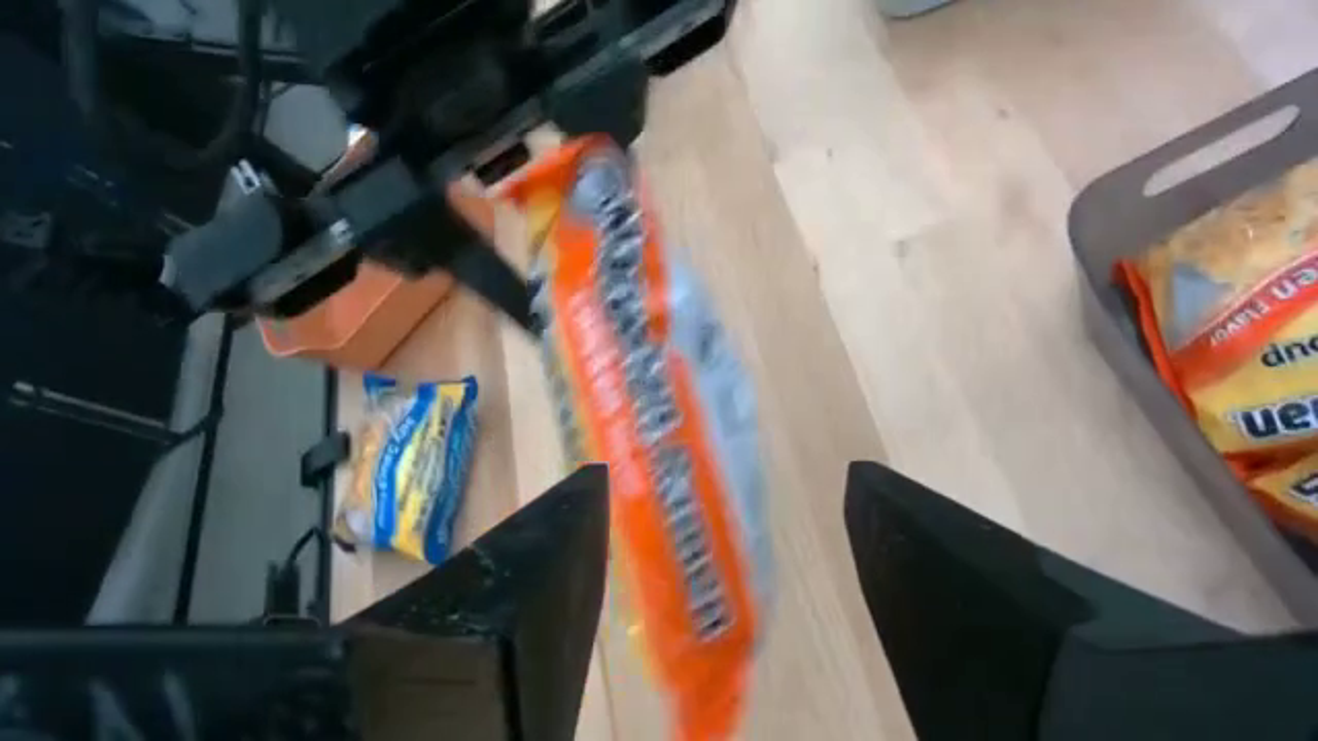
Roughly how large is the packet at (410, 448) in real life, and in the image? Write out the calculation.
Actual span: about 12.0 cm
Edge pixels: (391, 548), (424, 383)
Span in pixels = sqrt((424 - 391)^2 + (548 - 383)^2) = 168 px
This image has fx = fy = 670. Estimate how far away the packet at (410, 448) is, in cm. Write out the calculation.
Distance = focal length * actual span / span in pixels = 670 * 12.0 / 168 = 47.9 cm
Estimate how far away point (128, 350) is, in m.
2.375
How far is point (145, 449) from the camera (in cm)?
233.1
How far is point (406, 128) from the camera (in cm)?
18.2
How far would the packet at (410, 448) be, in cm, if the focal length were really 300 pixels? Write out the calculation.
Distance = focal length * actual span / span in pixels = 300 * 12.0 / 168 = 21.4 cm
